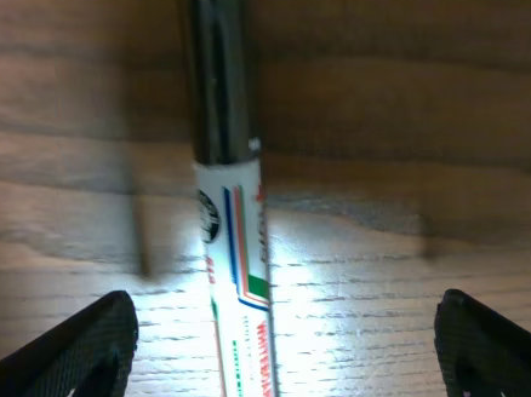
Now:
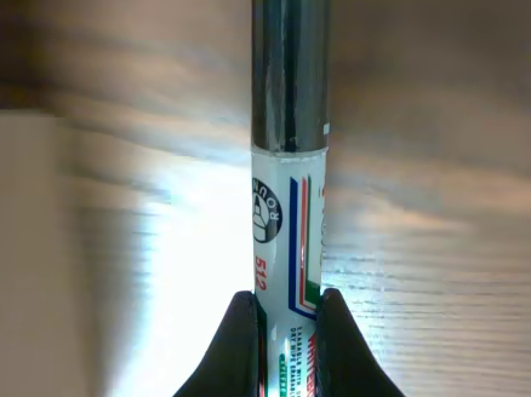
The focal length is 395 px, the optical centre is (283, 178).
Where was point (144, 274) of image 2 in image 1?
hidden
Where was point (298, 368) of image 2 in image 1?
moved
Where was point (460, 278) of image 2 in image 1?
hidden
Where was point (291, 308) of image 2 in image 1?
moved
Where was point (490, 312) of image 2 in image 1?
hidden
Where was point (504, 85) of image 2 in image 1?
[494, 55]
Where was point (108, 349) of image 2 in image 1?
out of view
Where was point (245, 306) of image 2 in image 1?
on the gripper
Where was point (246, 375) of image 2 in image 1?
on the gripper
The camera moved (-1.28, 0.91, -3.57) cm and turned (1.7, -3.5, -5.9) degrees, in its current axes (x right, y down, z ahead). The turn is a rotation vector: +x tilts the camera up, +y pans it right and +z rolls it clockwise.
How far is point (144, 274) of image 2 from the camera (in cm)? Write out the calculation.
Match in image 1: hidden, so can't triangulate
Estimated depth ≈ 15.2 cm
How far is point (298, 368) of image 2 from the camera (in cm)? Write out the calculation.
Match in image 1: it moved, so can't triangulate
Estimated depth ≈ 8.1 cm
